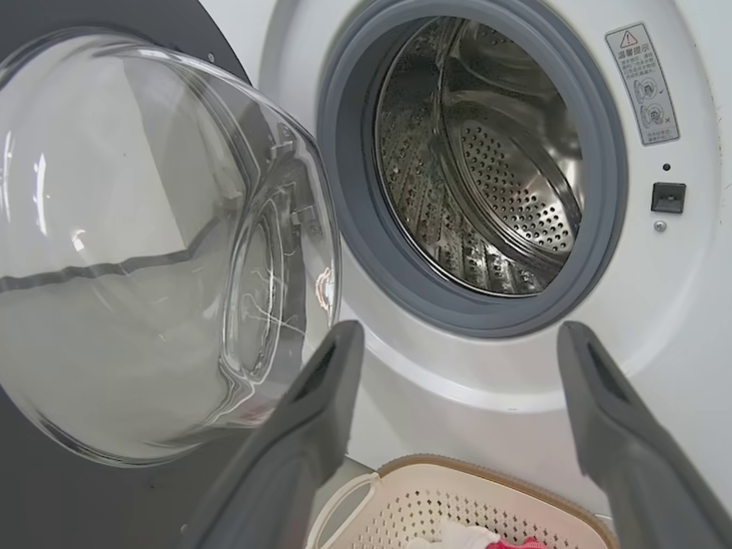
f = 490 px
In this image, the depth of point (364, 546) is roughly 21.8in.
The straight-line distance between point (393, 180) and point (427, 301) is 7.7in.
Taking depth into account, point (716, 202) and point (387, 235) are 14.5in apart.
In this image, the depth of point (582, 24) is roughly 12.5in.
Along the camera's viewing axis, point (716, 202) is 11.7in out.
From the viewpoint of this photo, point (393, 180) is 25.8in away.
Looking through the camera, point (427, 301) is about 21.5in away.
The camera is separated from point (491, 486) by 21.0in.
